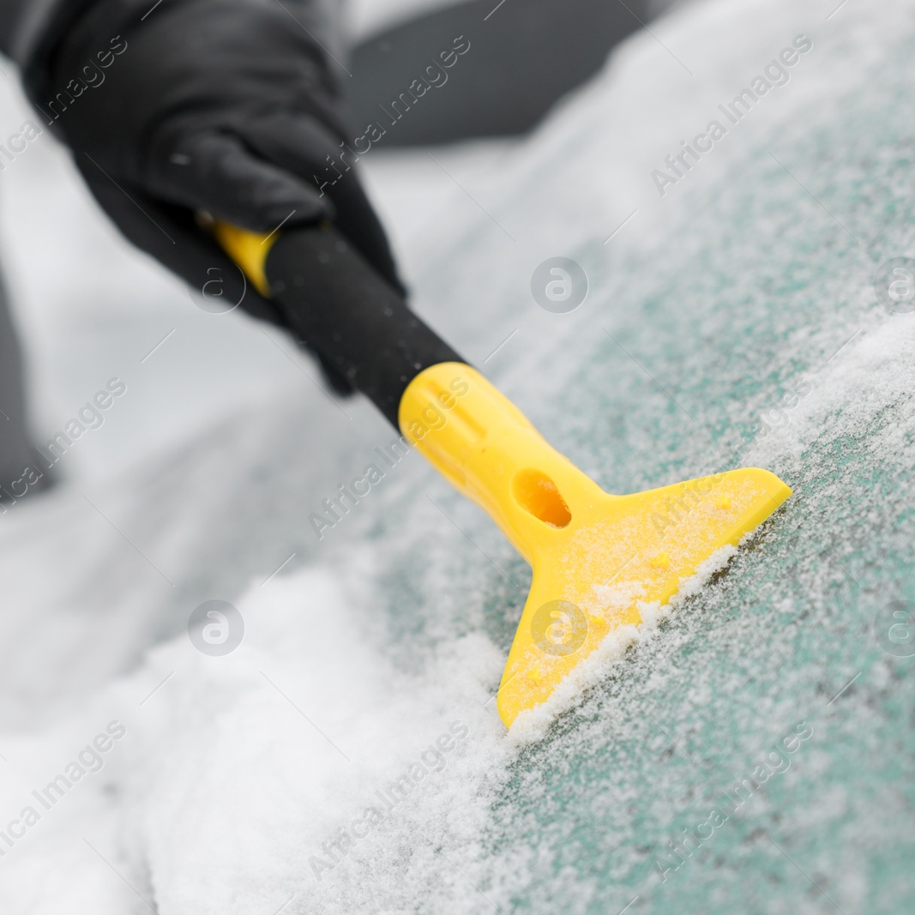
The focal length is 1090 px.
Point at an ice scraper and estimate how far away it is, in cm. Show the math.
Position in the image: (502, 461)
Edges: (219, 222), (663, 601)
Apparent span = √((663 − 219)² + (601 − 222)²) = 584 px
Physical span ≈ 17.4 cm
Depth = focal length × physical span ÷ apparent span = 1090 × 17.4 ÷ 584 = 32.5 cm
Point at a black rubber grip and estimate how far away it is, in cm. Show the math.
Position in the image: (352, 316)
Edges: (279, 236), (412, 379)
Apparent span = √((412 − 279)² + (379 − 236)²) = 195 px
Physical span ≈ 6.6 cm
Depth = focal length × physical span ÷ apparent span = 1090 × 6.6 ÷ 195 = 36.9 cm
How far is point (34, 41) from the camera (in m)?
0.49
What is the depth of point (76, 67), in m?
0.49
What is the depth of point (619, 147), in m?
0.52
